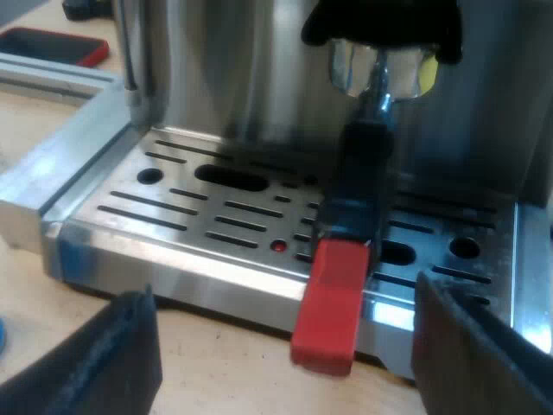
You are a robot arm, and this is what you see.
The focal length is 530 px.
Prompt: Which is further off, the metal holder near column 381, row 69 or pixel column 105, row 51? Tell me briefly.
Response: Pixel column 105, row 51 is deeper.

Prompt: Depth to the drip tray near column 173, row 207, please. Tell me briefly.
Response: 356 millimetres, roughly.

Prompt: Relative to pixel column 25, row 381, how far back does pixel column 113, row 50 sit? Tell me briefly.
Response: Just about 564 millimetres.

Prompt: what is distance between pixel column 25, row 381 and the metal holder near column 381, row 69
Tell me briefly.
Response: Somewhere around 205 millimetres.

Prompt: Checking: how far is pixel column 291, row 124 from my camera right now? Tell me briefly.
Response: I'd say 384 millimetres.

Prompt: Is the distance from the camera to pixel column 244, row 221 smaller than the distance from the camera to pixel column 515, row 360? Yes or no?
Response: no

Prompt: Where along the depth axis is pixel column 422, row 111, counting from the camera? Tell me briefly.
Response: 347 millimetres, roughly.

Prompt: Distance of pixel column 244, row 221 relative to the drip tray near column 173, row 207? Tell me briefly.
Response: Around 51 millimetres.

